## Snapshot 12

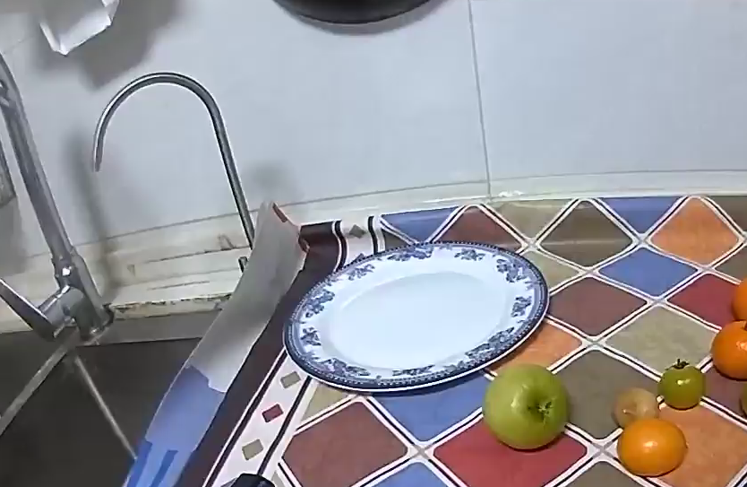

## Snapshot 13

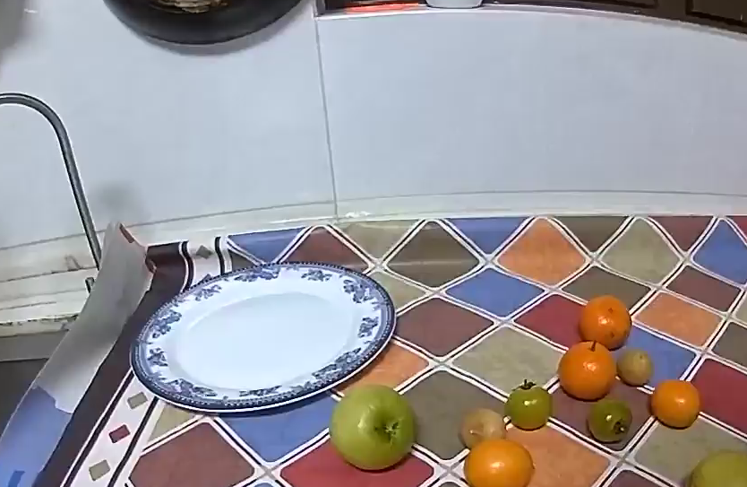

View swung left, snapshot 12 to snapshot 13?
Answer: no
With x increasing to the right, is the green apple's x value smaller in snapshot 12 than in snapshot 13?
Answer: no
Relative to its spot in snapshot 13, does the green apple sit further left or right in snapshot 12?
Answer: right
